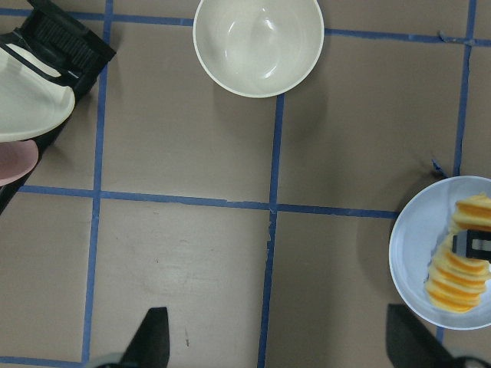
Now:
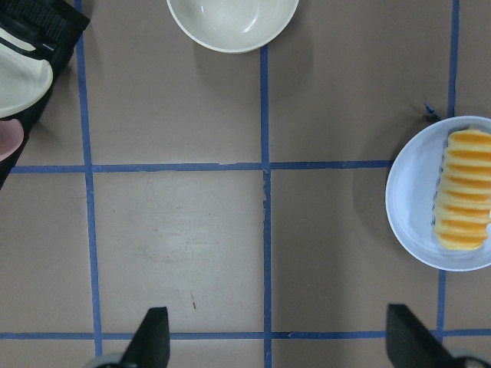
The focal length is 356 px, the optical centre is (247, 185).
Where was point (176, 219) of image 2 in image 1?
[178, 252]
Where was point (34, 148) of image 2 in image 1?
[46, 169]
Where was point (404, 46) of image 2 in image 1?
[415, 104]
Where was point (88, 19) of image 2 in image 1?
[114, 51]
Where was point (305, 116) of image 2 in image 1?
[315, 161]
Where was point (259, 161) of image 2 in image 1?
[267, 201]
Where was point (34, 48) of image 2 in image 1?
[59, 74]
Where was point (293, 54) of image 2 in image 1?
[308, 102]
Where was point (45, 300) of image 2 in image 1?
[36, 323]
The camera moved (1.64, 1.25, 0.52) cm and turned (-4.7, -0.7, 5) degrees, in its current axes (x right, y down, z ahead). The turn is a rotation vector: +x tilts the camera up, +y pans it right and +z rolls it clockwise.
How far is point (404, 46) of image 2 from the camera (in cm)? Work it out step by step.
Same point in image 1: (415, 104)
Lens distortion: small
Without the rotation = (415, 104) rotated by (4.7, 0.7, -5) degrees = (415, 57)
Disparity in x = 415 − 404 = 11 px
Pixels from centre = 415 − 247 = 168 px
Depth = (focal length × move right − pixels from centre × move ahead) ÷ disparity = (356 × 1.64 − 168 × 0.52) ÷ 11 = (583.84 − 87.36) ÷ 11 = 496.48 ÷ 11 = 45.1 cm
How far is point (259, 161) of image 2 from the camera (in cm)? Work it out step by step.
Same point in image 1: (267, 201)
Lens distortion: small
Without the rotation = (267, 201) rotated by (4.7, 0.7, -5) degrees = (271, 170)
Disparity in x = 271 − 259 = 12 px
Pixels from centre = 271 − 247 = 24 px
Depth = (focal length × move right − pixels from centre × move ahead) ÷ disparity = (356 × 1.64 − 24 × 0.52) ÷ 12 = (583.84 − 12.48) ÷ 12 = 571.36 ÷ 12 = 47.6 cm
